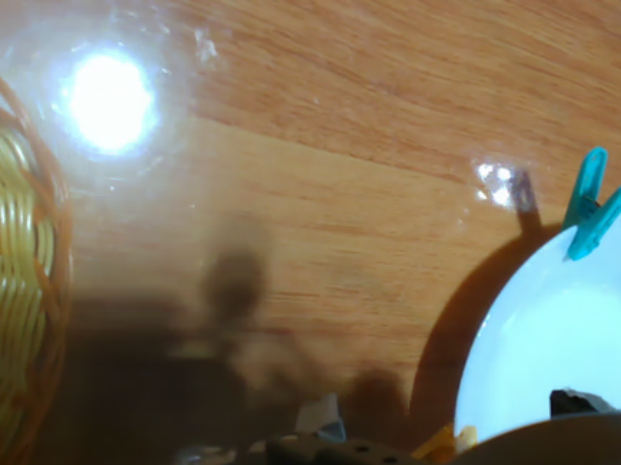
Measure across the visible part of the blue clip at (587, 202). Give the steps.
Real size ≈ 2.2 cm
Endpoints: (573, 192), (613, 222)
Apparent size = √((613 − 573)² + (222 − 192)²) = 50 px
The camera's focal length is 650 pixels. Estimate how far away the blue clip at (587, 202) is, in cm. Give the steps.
Distance from the camera = focal length × real size / apparent size = 650 × 2.2 / 50 = 28.6 cm
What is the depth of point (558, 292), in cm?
33.8
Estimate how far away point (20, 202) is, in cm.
21.8
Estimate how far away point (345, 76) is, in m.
0.288
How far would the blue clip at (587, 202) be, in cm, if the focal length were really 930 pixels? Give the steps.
Distance from the camera = focal length × real size / apparent size = 930 × 2.2 / 50 = 40.9 cm
